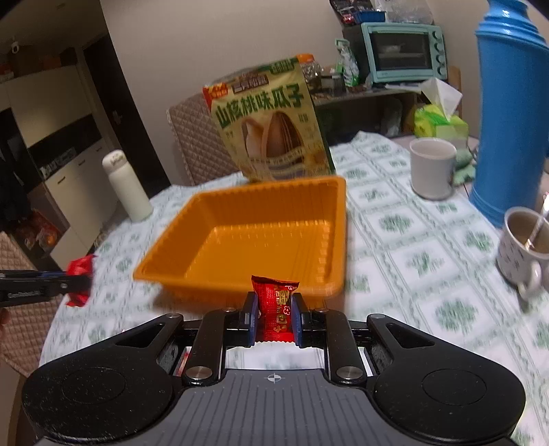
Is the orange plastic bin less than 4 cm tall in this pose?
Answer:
No.
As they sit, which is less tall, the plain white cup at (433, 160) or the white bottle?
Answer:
The plain white cup.
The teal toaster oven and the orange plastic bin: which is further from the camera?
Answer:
The teal toaster oven.
